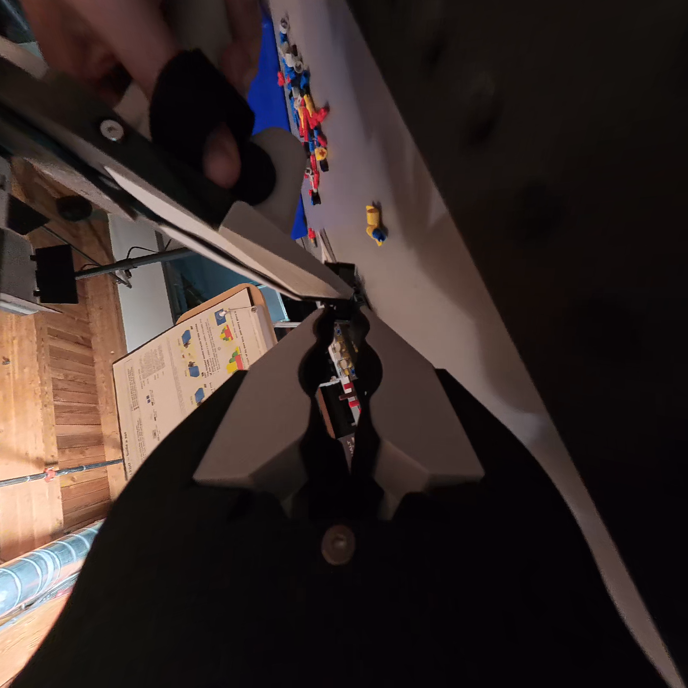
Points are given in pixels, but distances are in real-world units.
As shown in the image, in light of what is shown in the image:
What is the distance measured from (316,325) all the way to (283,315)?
61.40 inches

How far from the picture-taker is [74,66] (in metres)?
0.11

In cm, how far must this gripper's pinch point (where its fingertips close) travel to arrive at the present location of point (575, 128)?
11.9

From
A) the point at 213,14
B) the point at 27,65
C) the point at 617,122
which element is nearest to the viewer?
the point at 617,122

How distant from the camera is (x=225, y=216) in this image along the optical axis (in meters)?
0.11

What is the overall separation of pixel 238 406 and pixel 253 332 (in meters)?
0.51

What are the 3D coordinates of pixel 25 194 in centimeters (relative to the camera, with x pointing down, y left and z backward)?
(-176.8, 375.3, -340.3)

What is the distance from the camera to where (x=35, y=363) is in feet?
8.63

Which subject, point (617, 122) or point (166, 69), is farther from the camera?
point (166, 69)

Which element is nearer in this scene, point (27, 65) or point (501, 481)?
point (501, 481)

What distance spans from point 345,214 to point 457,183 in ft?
0.61

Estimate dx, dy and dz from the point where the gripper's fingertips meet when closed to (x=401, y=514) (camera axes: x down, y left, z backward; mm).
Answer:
(48, -11, 96)

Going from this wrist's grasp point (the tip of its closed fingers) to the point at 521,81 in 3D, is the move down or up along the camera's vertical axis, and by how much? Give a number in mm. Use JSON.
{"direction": "up", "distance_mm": 26}

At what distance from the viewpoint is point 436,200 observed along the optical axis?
0.11m

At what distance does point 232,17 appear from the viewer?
11.9 centimetres

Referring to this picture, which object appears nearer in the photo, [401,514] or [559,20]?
[559,20]

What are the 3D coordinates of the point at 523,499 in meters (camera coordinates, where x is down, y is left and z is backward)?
(0.033, -0.038, -0.060)

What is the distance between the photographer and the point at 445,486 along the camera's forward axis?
0.06 metres

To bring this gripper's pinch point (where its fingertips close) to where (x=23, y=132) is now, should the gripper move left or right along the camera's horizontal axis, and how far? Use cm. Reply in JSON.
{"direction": "left", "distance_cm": 10.3}

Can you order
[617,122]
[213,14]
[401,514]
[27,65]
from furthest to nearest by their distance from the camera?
[213,14], [27,65], [401,514], [617,122]

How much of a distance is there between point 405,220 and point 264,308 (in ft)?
1.55

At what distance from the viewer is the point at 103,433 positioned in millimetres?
3673

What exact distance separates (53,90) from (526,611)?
0.538 ft

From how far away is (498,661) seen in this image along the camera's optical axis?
38 millimetres

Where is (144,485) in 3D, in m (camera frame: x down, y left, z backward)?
(0.031, 0.043, -0.062)

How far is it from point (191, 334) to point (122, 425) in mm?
296

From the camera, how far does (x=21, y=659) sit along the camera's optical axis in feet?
5.70
